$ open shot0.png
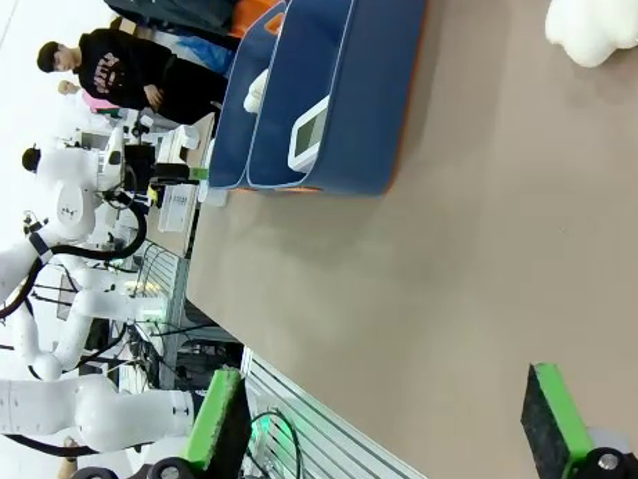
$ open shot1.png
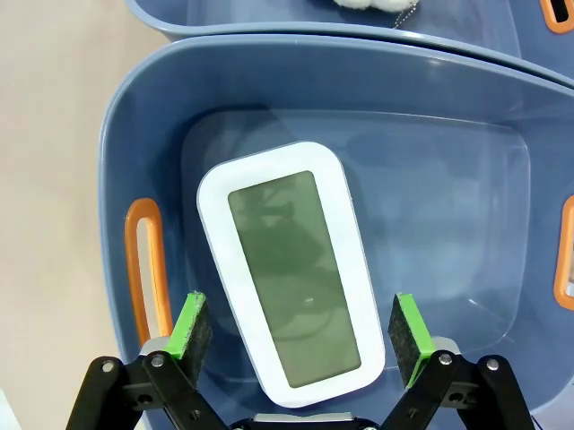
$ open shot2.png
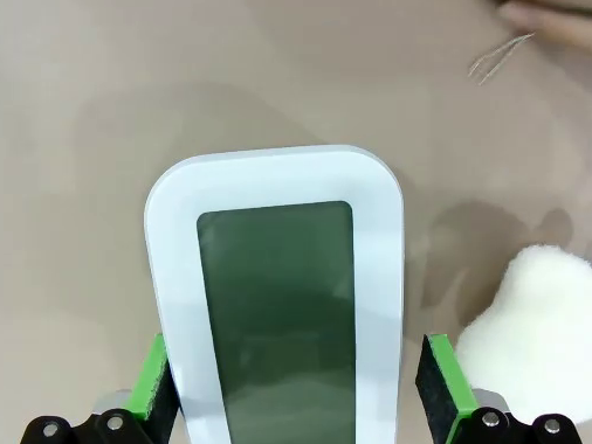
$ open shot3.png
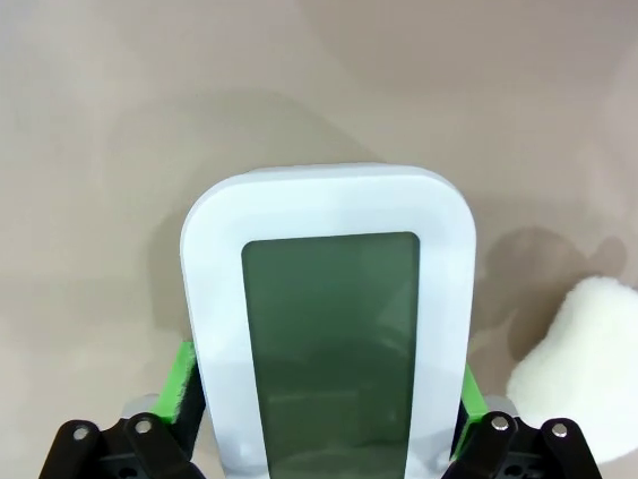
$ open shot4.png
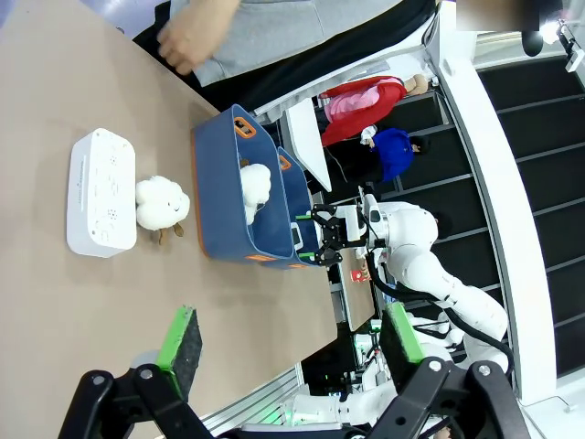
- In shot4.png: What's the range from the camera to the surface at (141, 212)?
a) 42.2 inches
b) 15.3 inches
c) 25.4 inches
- b)
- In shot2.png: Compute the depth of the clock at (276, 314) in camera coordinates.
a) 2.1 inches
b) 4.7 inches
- b)
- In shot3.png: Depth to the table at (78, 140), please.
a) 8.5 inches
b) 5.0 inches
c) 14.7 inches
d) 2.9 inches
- b)
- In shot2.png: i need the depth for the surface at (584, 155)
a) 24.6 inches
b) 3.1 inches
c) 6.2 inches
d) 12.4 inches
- c)
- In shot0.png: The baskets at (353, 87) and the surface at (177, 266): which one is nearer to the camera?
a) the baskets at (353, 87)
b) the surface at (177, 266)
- a)
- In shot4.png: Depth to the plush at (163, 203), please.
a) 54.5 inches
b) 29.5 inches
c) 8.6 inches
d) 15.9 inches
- d)
